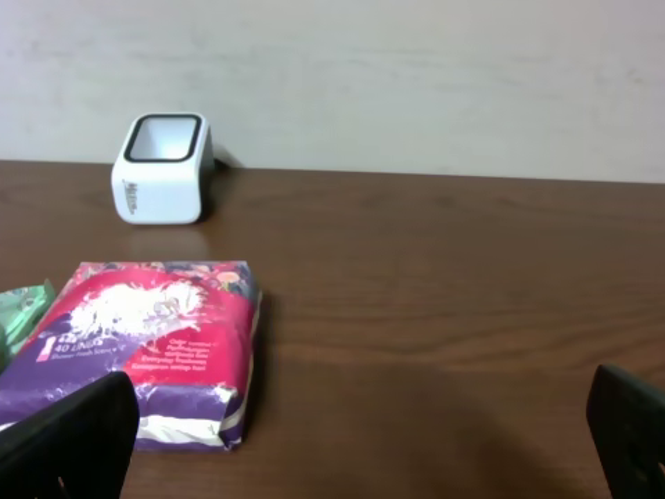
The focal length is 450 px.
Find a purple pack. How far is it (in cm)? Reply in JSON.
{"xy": [137, 347], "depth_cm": 24.4}
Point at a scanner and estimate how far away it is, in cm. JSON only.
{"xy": [162, 168], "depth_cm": 45.0}
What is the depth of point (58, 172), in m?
0.588
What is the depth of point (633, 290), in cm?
40.1
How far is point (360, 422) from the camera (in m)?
0.278
